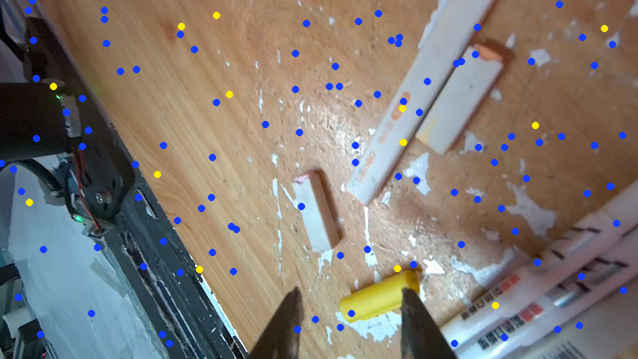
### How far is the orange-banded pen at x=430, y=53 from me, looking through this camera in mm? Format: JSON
{"answer_mm": 102}

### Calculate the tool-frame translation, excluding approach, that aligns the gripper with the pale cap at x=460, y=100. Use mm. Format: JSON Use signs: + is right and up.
{"right_mm": 41, "up_mm": 57}

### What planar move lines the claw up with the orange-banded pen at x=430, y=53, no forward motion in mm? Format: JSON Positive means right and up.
{"right_mm": 31, "up_mm": 71}

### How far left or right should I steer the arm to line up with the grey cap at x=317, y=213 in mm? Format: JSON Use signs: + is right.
{"right_mm": -16}

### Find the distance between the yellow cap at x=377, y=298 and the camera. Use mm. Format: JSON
{"answer_mm": 134}

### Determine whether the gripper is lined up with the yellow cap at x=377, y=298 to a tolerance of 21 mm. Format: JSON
{"answer": false}

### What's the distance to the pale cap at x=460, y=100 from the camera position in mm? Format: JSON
{"answer_mm": 100}

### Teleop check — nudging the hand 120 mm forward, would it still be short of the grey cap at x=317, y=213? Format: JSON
{"answer": false}

